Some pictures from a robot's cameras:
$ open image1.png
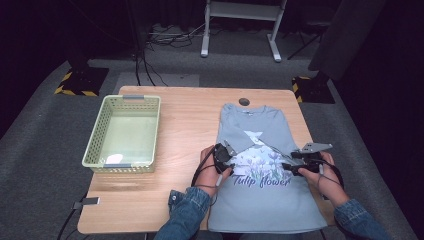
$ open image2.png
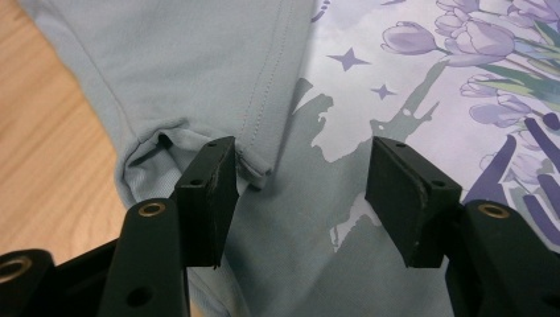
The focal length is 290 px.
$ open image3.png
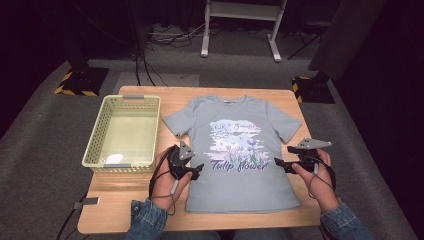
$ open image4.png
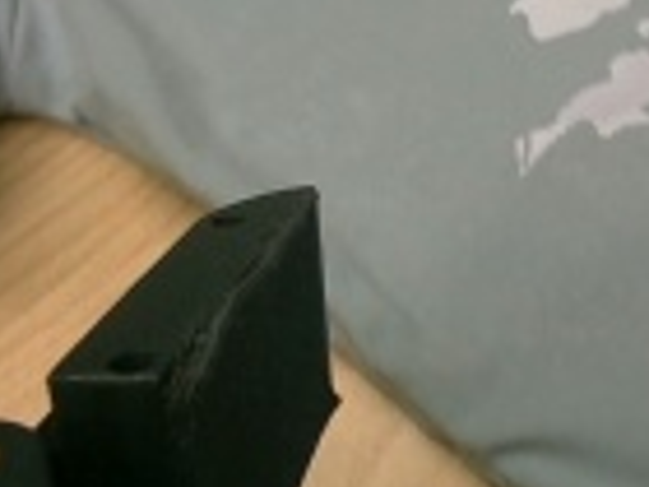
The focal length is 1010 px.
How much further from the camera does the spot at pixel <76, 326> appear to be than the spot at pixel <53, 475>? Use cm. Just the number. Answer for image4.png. 11.6
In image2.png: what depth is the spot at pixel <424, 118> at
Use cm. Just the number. 10.8
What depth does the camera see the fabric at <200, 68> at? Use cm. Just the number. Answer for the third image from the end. 13.0
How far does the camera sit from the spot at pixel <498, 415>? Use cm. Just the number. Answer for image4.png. 16.4
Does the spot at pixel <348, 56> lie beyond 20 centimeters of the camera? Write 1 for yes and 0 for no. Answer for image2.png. 0
